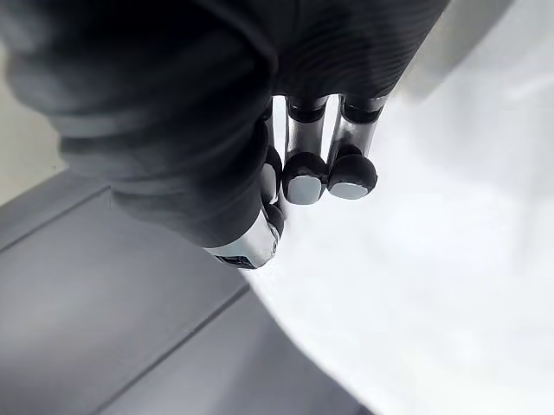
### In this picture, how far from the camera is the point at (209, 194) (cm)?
6.2

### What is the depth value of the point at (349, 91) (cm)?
8.5

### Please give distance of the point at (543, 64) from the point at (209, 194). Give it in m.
0.165

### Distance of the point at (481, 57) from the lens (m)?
0.131

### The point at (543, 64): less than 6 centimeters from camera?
nope

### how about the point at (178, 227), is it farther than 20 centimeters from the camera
nope

